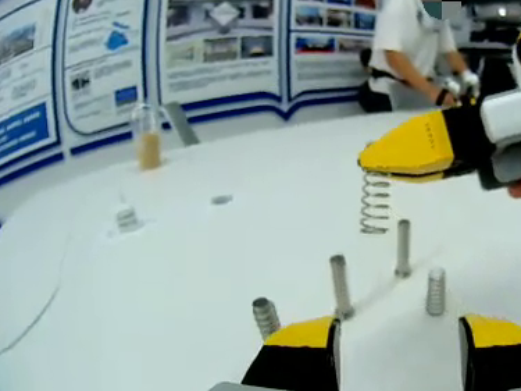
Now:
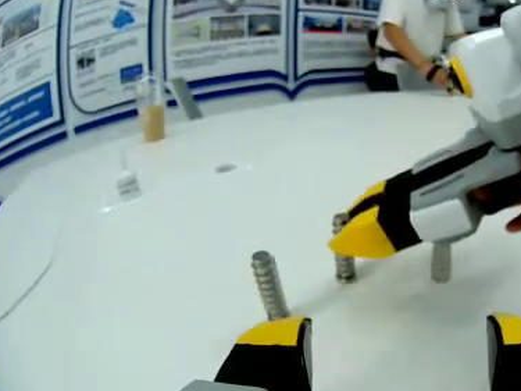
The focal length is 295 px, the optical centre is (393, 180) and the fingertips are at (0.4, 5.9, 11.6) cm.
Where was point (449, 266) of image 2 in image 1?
[444, 297]
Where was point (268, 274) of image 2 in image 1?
[268, 319]
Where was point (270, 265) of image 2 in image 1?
[269, 311]
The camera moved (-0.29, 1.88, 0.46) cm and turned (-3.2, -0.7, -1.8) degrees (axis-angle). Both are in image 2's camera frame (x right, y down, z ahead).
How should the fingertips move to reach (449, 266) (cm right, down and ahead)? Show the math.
In image 1: (444, 297)
Lens distortion: too large to triangulate
Depth by eye ≈ 23.4 cm
Right of the camera ≈ 4.6 cm
Down from the camera ≈ 7.2 cm
Offset = (right, down, depth) − fingertips = (4.6, 7.2, 23.4) − (0.4, 5.9, 11.6) = (4.2, 1.3, 11.8) cm
Between the fingers? no
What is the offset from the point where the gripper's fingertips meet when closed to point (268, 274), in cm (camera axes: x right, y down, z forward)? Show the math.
In image 1: (268, 319)
Lens distortion: too large to triangulate
Depth by eye ≈ 16.0 cm
Right of the camera ≈ -7.5 cm
Down from the camera ≈ 5.7 cm
Offset = (right, down, depth) − fingertips = (-7.5, 5.7, 16.0) − (0.4, 5.9, 11.6) = (-7.9, -0.2, 4.4) cm
Between the fingers? no
